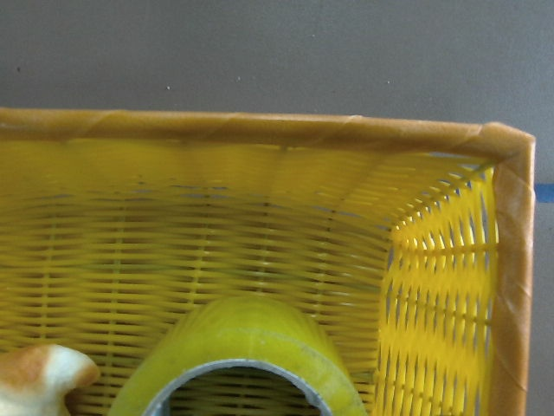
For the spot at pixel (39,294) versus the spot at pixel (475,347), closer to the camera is the spot at pixel (475,347).
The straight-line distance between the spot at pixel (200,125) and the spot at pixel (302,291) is 102 mm.
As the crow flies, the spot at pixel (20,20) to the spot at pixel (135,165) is 127 mm.
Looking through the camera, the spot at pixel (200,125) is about 146 mm away.
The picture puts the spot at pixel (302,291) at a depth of 204 mm.
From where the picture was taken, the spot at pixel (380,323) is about 204 mm away.
